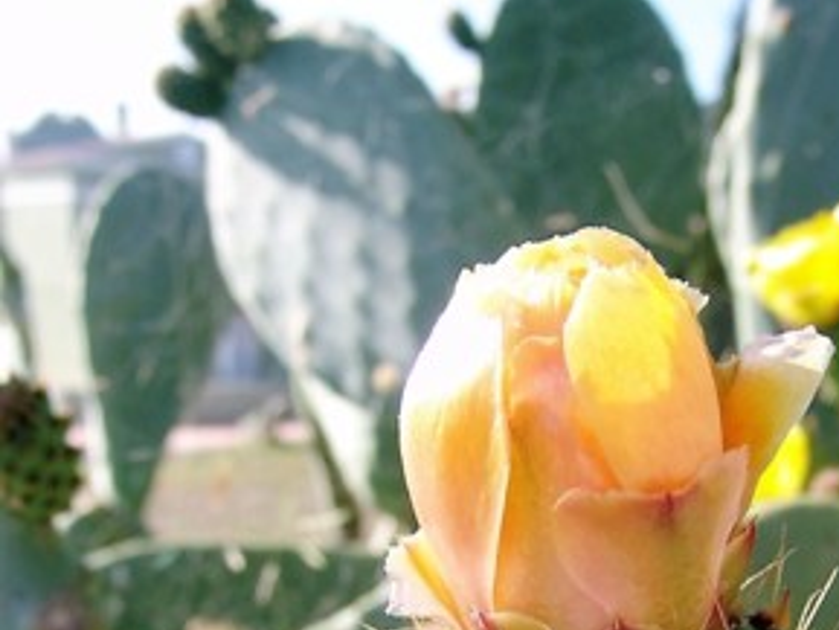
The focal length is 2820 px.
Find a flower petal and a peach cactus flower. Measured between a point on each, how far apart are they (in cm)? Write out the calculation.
Flower petal: at (460, 442), depth ~ 33.2 cm
Peach cactus flower: at (584, 468), depth ~ 33.4 cm
Difference across the image ~ 1.5 cm
Depth difference = 33.4 - 33.2 = 0.2 cm
Straight-line distance = sqrt(difference across the image**2 + depth difference**2) = sqrt(1.5**2 + 0.2**2) = 1.5 cm
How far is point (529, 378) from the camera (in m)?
0.330
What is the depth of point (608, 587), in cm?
34.4
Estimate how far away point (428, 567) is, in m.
0.354
